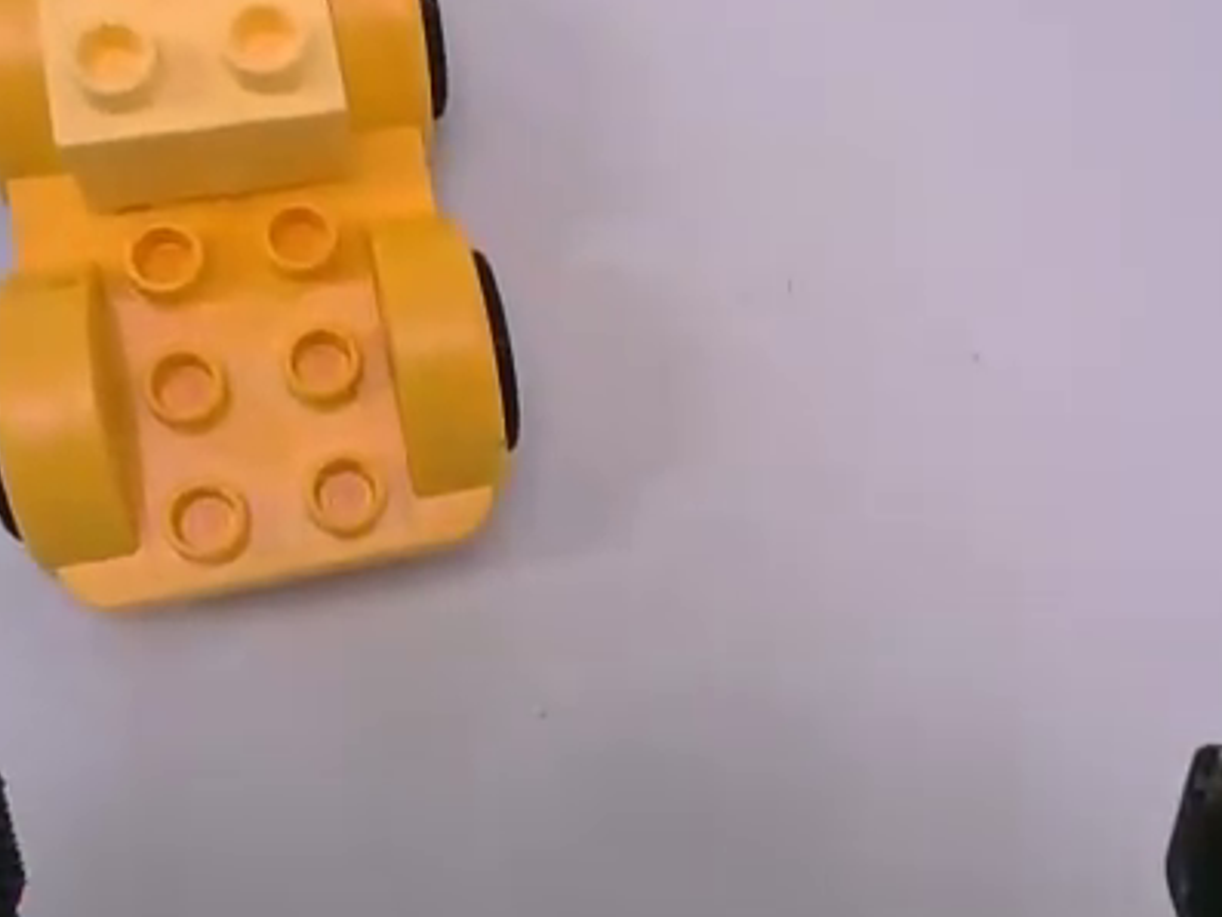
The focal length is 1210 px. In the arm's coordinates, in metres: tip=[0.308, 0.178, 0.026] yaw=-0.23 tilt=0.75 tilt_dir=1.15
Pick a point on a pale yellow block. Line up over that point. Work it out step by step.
Pale yellow block: pixel (186, 13)
Spot straight below the gripper: (506, 787)
Offset right in the image ≈ -0.041 m
Offset up in the image ≈ 0.085 m
Image right, in the arm's axes = (cos(yaw), sin(yaw)) = (cos(-0.23), sin(-0.23)) = (0.974, -0.228)
Image up, in the arm's axes = (-sin(yaw), cos(yaw)) = (0.228, 0.974)
Move = offset right × image right + offset up × image up = -0.041 × (0.974, -0.228) + 0.085 × (0.228, 0.974) = (-0.021, 0.092) m
New position = tip + move = (0.308, 0.178) + (-0.021, 0.092) = (0.287, 0.270) m
Length of the move = √((-0.021)² + 0.092²) = 0.094 m
Lined up to begin with (within 0.02 m)? 0.094 ≥ 0.02, so no
